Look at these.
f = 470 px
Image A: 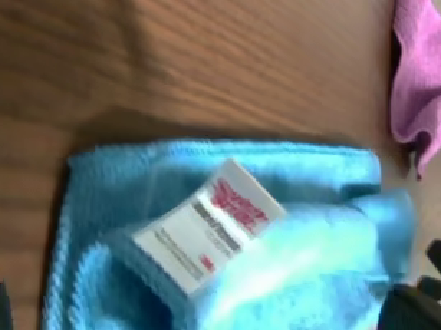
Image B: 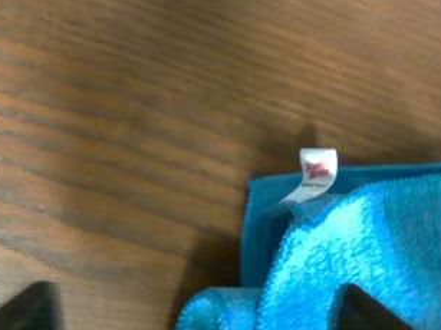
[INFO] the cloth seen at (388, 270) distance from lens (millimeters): 216
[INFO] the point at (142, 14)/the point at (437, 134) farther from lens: point at (437, 134)
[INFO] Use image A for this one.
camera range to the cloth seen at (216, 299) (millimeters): 119
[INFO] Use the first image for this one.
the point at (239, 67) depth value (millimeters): 203
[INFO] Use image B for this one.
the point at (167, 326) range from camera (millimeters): 212
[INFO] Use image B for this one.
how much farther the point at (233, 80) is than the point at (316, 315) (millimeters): 30
